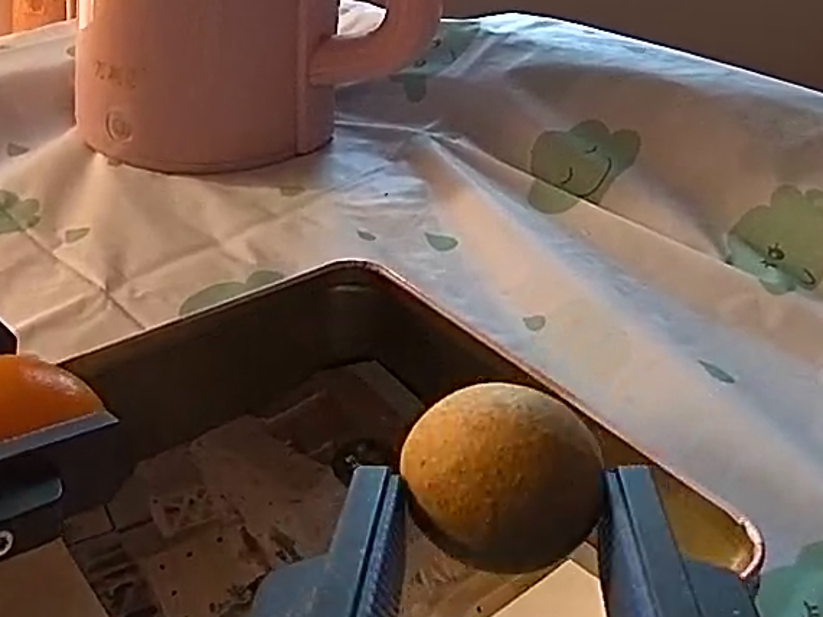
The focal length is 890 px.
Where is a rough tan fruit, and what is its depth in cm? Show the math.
Pixel: (502, 477)
Edge pixels: (401, 478), (601, 478)
Span in pixels = 601 - 401 = 200 px
True span ≈ 2.6 cm
Distance = focal length · true span / span in pixels = 890 · 2.6 / 200 = 11.6 cm
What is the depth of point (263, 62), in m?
0.39
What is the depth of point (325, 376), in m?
0.27
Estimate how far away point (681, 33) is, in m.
1.61
